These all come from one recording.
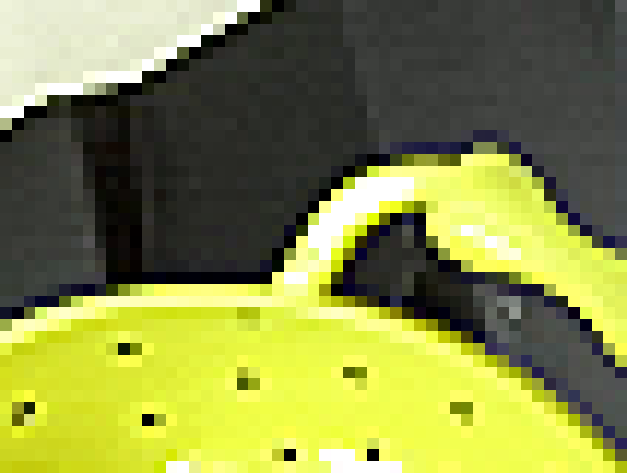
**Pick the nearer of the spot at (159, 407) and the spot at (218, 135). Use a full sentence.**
Comparing the spot at (159, 407) with the spot at (218, 135), the nearer to the camera is the spot at (159, 407).

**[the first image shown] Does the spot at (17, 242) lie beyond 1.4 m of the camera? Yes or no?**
No.

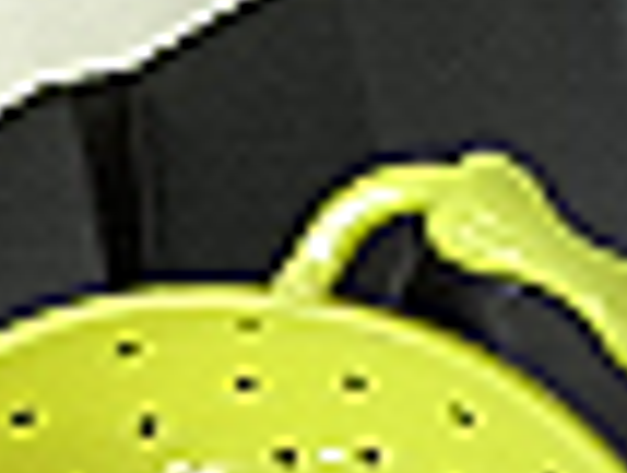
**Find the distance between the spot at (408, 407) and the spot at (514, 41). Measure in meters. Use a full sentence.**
The distance separating the spot at (408, 407) and the spot at (514, 41) is roughly 0.377 m.

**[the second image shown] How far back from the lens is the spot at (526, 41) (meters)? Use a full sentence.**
The spot at (526, 41) has a depth from the camera of 0.497 m.

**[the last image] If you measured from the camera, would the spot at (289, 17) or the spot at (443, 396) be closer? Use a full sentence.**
The nearer to the camera, of the spot at (289, 17) and the spot at (443, 396), is the spot at (443, 396).

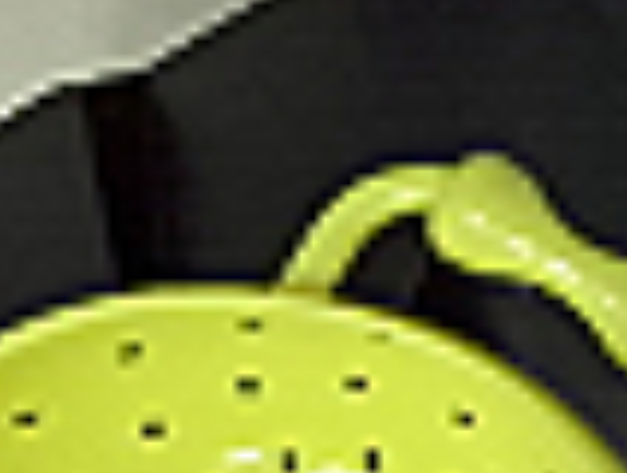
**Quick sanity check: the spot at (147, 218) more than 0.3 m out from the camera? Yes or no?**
Yes.

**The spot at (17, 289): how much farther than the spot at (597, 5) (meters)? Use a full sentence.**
The offset in depth of the spot at (17, 289) relative to the spot at (597, 5) is 0.221 m.

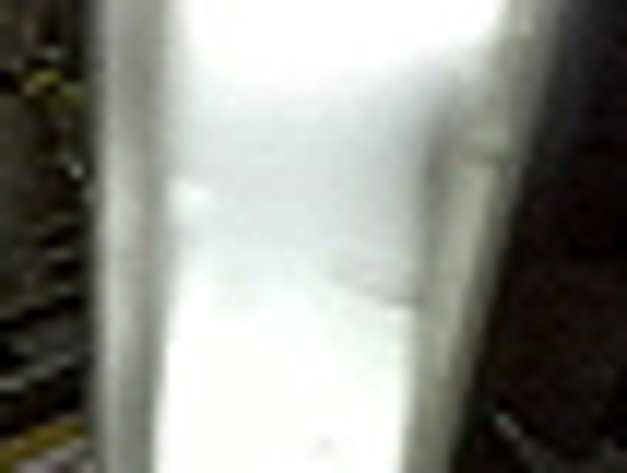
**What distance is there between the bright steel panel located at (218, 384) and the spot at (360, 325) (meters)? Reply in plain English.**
Straight-line distance, the bright steel panel located at (218, 384) to the spot at (360, 325): 0.014 m.

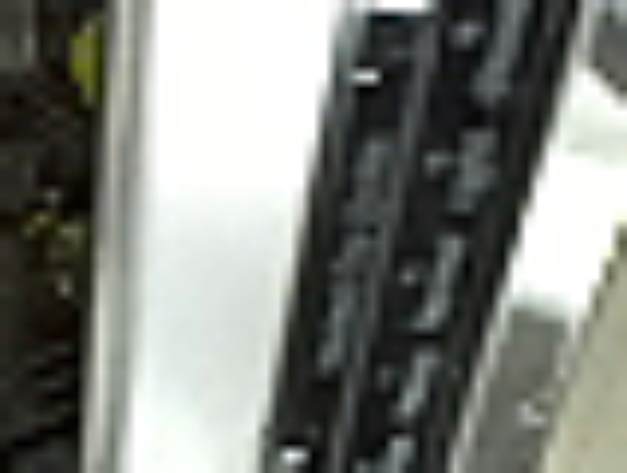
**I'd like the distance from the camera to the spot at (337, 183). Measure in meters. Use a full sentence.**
The spot at (337, 183) is at a depth of 0.211 m.

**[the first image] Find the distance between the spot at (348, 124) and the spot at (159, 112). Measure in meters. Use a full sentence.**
The distance separating the spot at (348, 124) and the spot at (159, 112) is roughly 0.148 m.

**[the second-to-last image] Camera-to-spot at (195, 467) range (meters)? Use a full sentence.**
The spot at (195, 467) appears at a camera distance of 0.107 m.

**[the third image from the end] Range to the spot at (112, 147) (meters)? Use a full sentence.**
In camera coordinates, the spot at (112, 147) has a depth of 0.691 m.

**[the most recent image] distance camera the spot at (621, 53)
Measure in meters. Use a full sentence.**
The distance from the camera to the spot at (621, 53) is 0.205 m.

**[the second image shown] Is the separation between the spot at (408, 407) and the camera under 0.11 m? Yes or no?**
No.

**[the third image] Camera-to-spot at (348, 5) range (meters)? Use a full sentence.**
Judging by eye, the spot at (348, 5) is 0.619 m from the camera.

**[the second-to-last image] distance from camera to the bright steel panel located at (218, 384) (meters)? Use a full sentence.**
The camera is separated from the bright steel panel located at (218, 384) by 0.101 m.

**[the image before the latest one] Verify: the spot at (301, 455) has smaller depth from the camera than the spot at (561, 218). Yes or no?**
No.

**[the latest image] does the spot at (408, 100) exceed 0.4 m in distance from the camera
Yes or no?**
No.

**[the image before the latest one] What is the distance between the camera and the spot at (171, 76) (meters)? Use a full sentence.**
The spot at (171, 76) is at a depth of 0.088 m.

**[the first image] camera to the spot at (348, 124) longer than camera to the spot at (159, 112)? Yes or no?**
No.

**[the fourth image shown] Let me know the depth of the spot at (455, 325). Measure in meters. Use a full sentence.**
The spot at (455, 325) appears at a camera distance of 0.093 m.

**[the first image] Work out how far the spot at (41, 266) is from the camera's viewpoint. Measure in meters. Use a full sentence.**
In camera coordinates, the spot at (41, 266) has a depth of 0.676 m.

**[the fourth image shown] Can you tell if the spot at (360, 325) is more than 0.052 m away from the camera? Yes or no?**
Yes.

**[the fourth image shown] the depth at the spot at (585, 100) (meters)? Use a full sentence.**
The distance from the camera to the spot at (585, 100) is 0.080 m.

